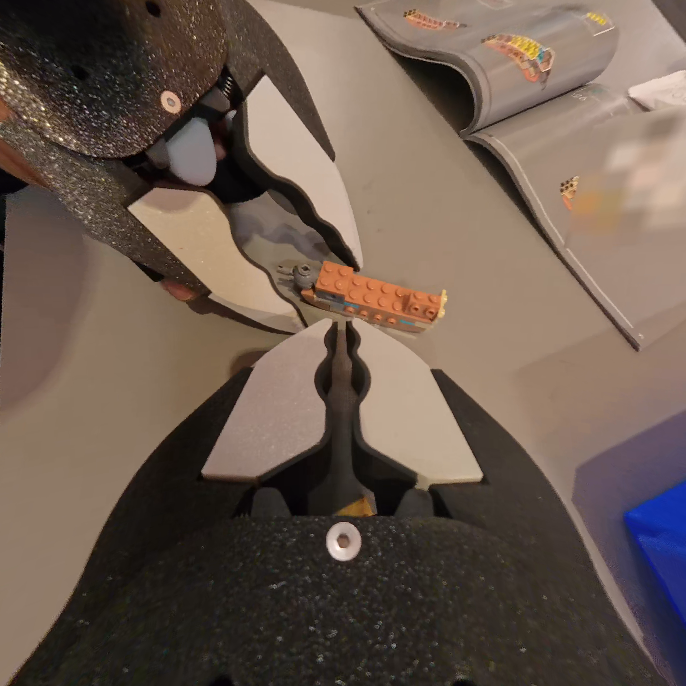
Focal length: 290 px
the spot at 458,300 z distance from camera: 18.4 centimetres
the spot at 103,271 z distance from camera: 17.4 centimetres
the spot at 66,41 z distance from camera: 8.2 centimetres
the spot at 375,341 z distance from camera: 10.9 centimetres
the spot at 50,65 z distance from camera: 8.2 centimetres
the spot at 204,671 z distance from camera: 3.7 centimetres
